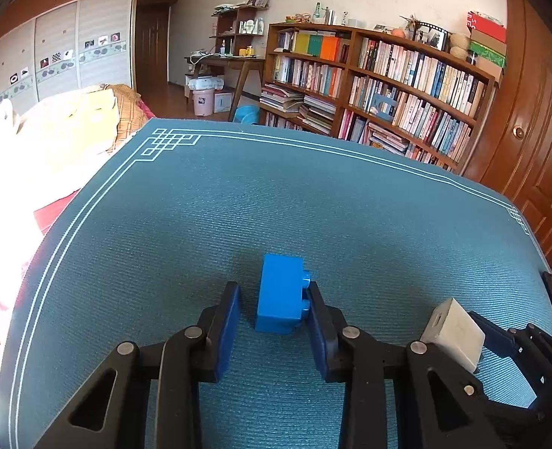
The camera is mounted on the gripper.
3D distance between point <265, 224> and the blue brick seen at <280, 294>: 3.1 in
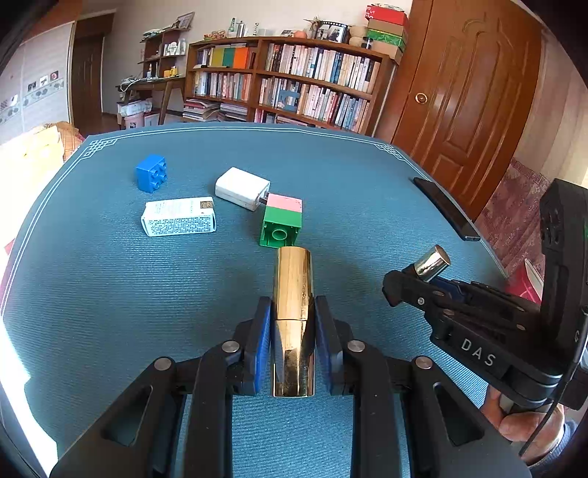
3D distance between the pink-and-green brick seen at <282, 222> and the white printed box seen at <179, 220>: 3.5 in
